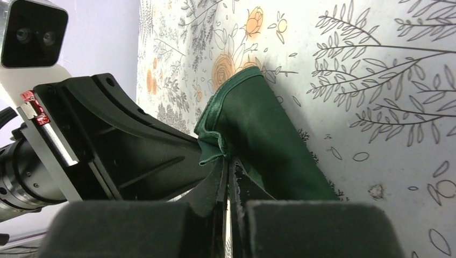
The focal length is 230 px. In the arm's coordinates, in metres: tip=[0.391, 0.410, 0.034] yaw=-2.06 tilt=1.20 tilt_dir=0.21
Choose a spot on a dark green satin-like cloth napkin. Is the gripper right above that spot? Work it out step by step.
Dark green satin-like cloth napkin: pixel (244, 129)
Where the gripper would land: (262, 155)
Error right in the image ≈ 0.012 m, ignoring height (the point only appears left of the landing spot because of the viewpoint)
Error up in the image ≈ 0.020 m
Image right, in the arm's axes = (cos(yaw), sin(yaw)) = (cos(-2.06), sin(-2.06)) = (-0.470, -0.883)
Image up, in the arm's axes = (-sin(yaw), cos(yaw)) = (0.883, -0.470)
Move = error right × image right + error up × image up = 0.012 × (-0.470, -0.883) + 0.020 × (0.883, -0.470) = (0.012, -0.020) m
Target = tip + move = (0.391, 0.410) + (0.012, -0.020) = (0.403, 0.390) m
Length of the move = √(0.012² + (-0.020)²) = 0.023 m
Lined up (within 0.02 m)? 0.023 ≥ 0.02, so no
